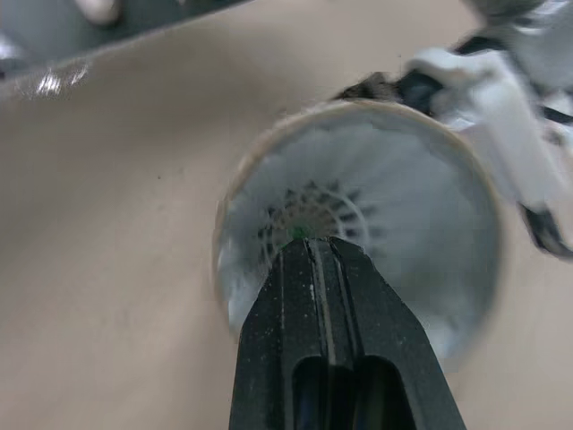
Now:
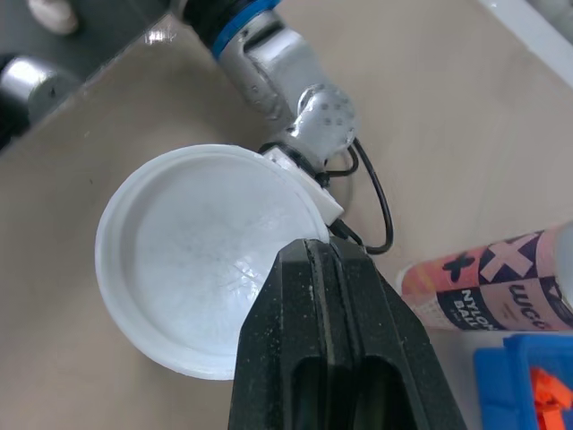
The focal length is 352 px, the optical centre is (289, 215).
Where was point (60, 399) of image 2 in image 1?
out of view
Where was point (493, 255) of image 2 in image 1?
out of view
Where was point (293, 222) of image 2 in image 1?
moved
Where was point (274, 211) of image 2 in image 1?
moved
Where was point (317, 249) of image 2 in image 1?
on the gripper
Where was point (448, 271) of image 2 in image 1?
out of view
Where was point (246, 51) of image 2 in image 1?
moved
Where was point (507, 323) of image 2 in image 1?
out of view
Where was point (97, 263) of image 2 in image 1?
moved
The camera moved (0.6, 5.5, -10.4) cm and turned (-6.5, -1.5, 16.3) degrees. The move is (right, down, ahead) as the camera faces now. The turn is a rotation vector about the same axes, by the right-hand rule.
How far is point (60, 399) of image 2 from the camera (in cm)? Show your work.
Same point in image 1: out of view, so can't triangulate
Depth ≈ 21.6 cm
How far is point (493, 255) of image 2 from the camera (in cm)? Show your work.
Same point in image 1: out of view, so can't triangulate
Depth ≈ 24.3 cm
